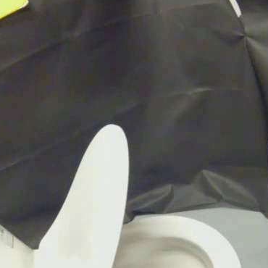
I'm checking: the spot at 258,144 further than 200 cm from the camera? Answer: No.
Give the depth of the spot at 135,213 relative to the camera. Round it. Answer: 109 cm.
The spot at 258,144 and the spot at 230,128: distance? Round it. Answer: 13 cm.
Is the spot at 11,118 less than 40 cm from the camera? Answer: No.
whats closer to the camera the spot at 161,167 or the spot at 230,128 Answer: The spot at 230,128.
